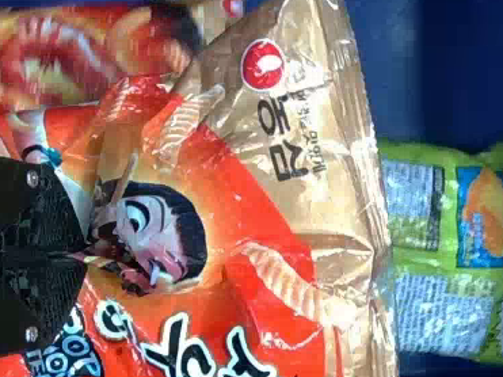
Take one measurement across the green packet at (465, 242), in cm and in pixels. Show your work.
Physical size ≈ 14.0 cm
Edge pixels: (462, 355), (469, 154)
Apparent size = √((469 − 462)² + (355 − 154)²) = 201 px
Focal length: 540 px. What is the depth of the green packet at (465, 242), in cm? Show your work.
Depth = focal length × physical size ÷ apparent size = 540 × 14.0 ÷ 201 = 37.6 cm
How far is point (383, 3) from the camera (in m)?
0.390
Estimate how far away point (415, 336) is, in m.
0.365
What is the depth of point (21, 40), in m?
0.320
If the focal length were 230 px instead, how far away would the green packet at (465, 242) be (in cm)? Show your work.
Depth = focal length × physical size ÷ apparent size = 230 × 14.0 ÷ 201 = 16.0 cm
